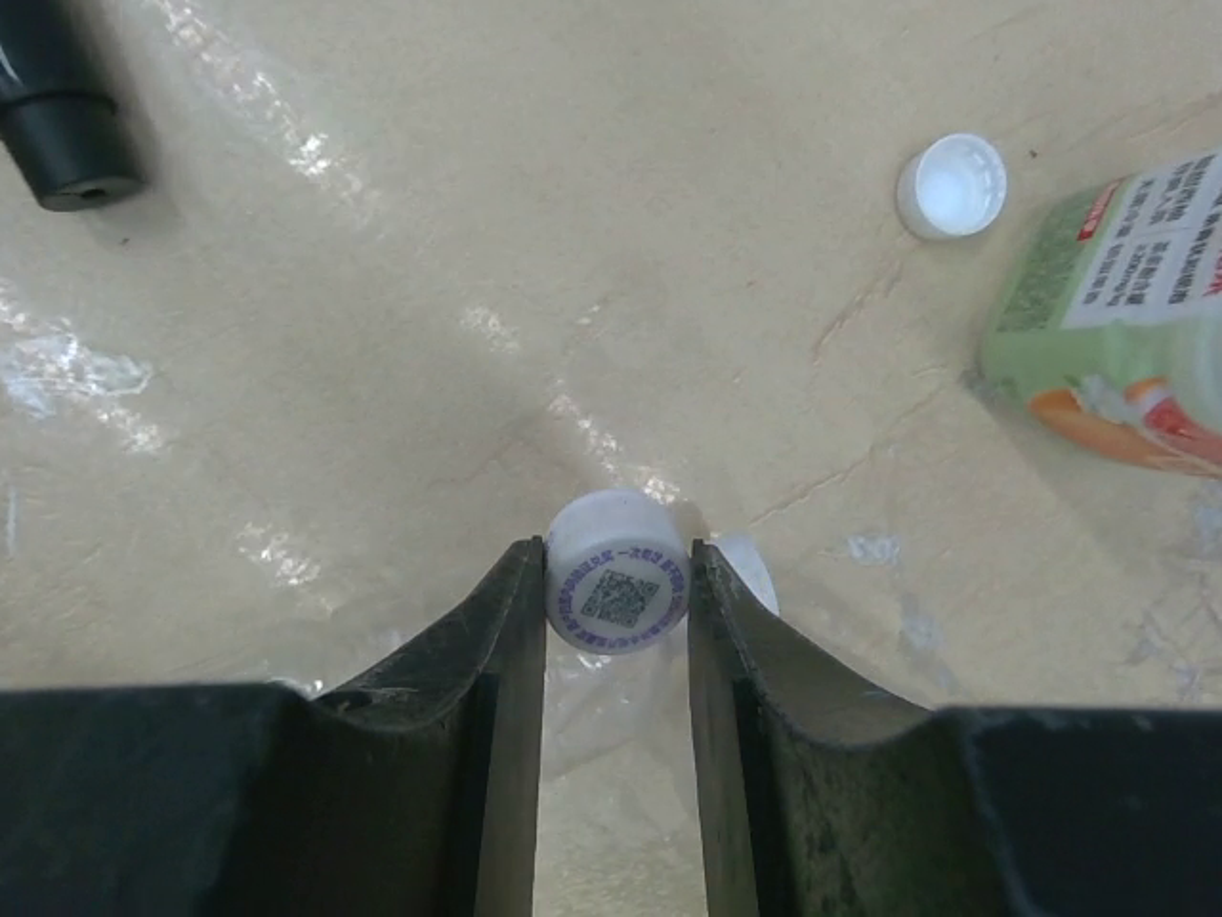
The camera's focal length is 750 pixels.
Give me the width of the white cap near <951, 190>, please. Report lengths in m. 0.033 m or so.
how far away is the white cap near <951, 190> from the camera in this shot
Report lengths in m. Its depth is about 0.235 m.
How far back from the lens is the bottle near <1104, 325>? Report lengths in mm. 198 mm.
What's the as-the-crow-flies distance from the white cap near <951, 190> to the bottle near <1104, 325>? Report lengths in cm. approx 6.7 cm
